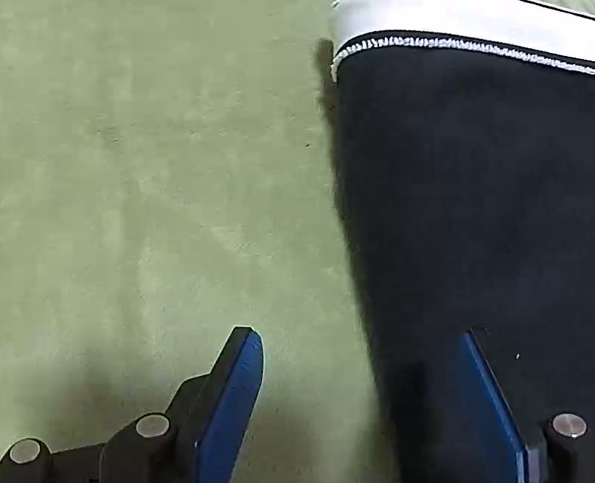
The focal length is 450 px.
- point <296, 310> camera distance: 0.173 metres
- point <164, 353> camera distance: 0.158 metres
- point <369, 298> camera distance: 0.177 metres
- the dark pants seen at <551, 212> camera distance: 0.167 metres
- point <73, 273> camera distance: 0.162 metres
